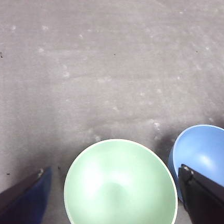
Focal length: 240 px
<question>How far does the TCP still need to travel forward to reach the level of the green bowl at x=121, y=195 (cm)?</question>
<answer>about 19.5 cm</answer>
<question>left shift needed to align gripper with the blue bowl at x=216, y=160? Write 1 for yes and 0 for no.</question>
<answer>0</answer>
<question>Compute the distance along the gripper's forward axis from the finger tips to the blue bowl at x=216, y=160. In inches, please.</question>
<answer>about 10.2 in</answer>
